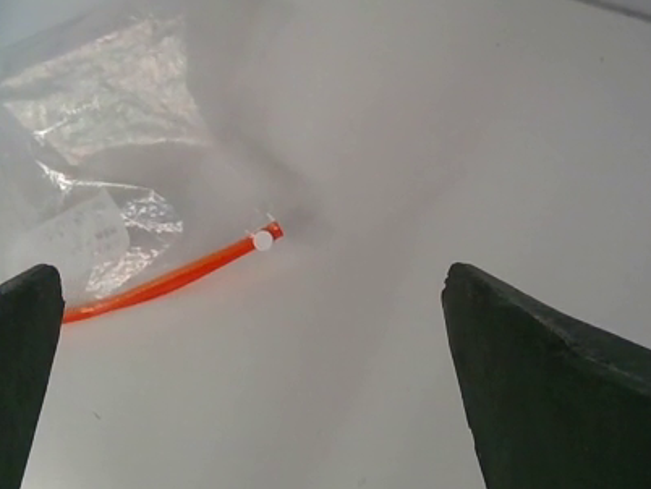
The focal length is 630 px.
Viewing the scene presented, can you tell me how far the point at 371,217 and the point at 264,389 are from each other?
16.5 cm

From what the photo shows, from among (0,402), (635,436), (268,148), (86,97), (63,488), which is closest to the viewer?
(635,436)

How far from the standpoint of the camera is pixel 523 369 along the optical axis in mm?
110

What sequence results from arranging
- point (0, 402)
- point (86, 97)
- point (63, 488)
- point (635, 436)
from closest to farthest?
1. point (635, 436)
2. point (0, 402)
3. point (63, 488)
4. point (86, 97)

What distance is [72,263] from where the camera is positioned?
492mm

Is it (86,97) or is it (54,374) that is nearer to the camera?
(54,374)

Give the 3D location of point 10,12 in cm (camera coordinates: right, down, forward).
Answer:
(-36.2, -26.7, 67.7)

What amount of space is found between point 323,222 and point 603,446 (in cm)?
46.1

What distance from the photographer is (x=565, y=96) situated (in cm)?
55.3

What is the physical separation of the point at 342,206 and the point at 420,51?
0.168 m

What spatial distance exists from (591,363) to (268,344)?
1.434 ft

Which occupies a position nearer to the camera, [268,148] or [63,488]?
[63,488]

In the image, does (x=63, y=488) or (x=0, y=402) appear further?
(x=63, y=488)

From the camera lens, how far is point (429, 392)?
0.490 metres

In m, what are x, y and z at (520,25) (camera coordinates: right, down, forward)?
(0.176, -0.200, 0.581)

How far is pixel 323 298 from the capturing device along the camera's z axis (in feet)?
1.714

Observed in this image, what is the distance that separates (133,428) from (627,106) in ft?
1.590

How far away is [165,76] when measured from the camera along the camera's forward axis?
0.613 metres

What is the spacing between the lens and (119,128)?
0.603 meters

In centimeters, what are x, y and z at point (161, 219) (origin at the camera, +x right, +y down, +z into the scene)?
(-14.8, -2.3, 55.7)

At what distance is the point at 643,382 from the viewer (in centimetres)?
8.5

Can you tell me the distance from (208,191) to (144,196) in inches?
2.31

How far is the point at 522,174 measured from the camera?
53.5 centimetres
